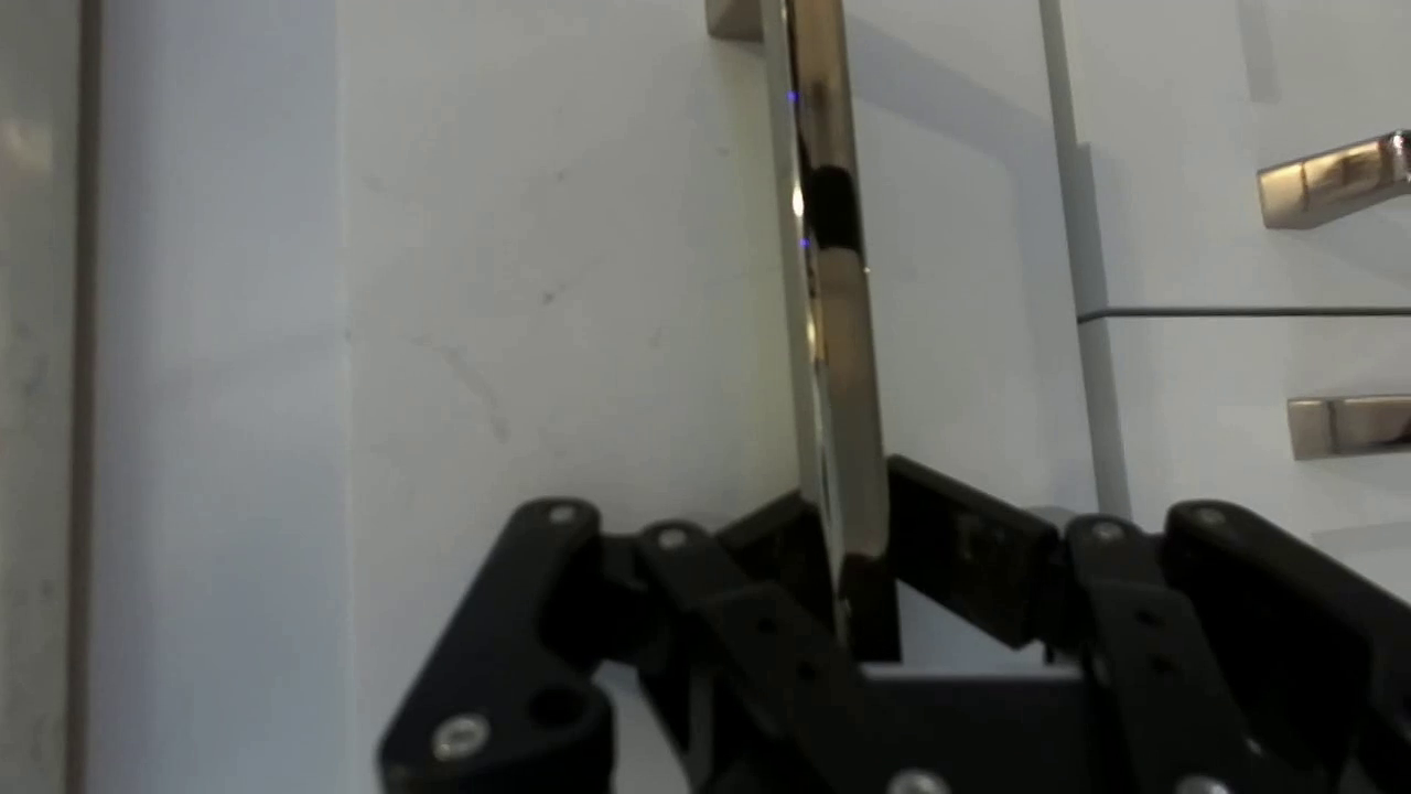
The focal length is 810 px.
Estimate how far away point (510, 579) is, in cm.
11.1
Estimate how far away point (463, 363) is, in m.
0.141
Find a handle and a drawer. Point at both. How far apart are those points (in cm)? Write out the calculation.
Handle: at (1325, 185), depth ≈ 20.0 cm
Drawer: at (1213, 89), depth ≈ 21.1 cm
Difference in the image plane ≈ 3.5 cm
Depth difference = 21.1 - 20.0 = 1.1 cm
Total distance = sqrt(difference in the image plane^2 + depth difference^2) = sqrt(3.5^2 + 1.1^2) = 3.7 cm
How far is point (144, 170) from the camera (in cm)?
14.3
